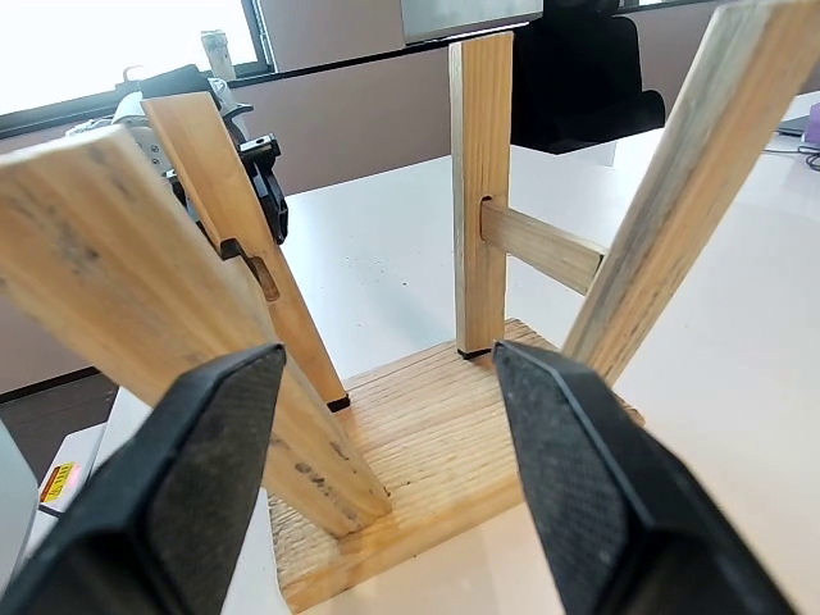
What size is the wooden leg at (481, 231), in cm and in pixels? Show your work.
True size: about 19.2 cm
Edge pixels: (481, 39), (481, 352)
Size in pixels = 352 - 39 = 313 px
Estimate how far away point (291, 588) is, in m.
0.189
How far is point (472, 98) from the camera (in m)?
0.201
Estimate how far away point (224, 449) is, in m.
0.070
